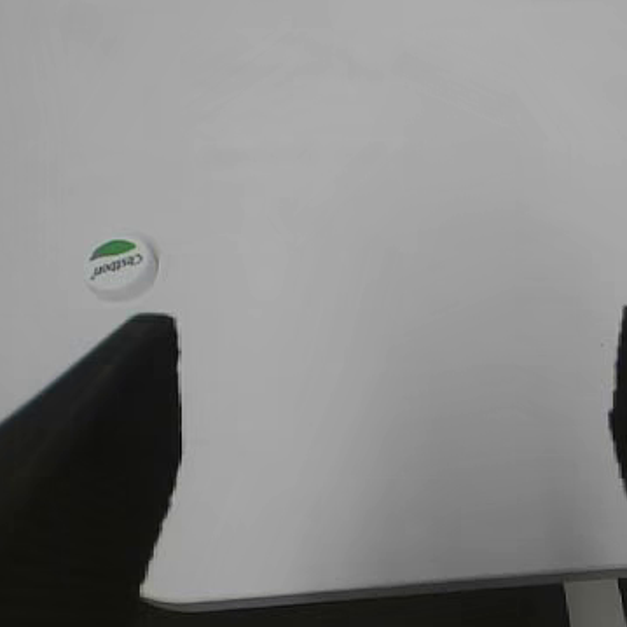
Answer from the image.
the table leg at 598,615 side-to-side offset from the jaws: Right 8 centimeters
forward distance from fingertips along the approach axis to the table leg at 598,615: 14 centimeters
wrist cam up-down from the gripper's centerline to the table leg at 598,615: Down 22 centimeters
